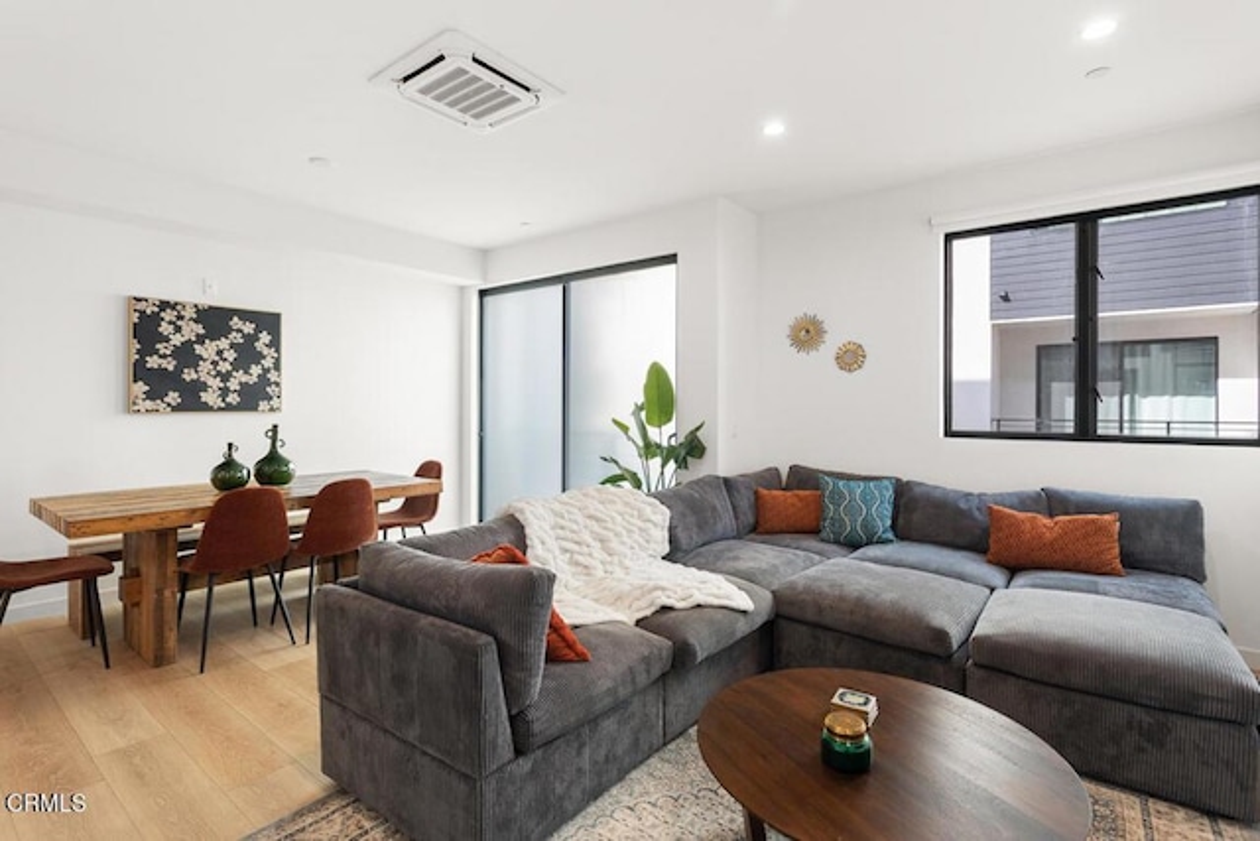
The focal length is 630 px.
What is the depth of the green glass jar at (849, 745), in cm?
146.0
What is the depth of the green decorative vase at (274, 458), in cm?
373.6
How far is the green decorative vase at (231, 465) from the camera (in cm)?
347.9
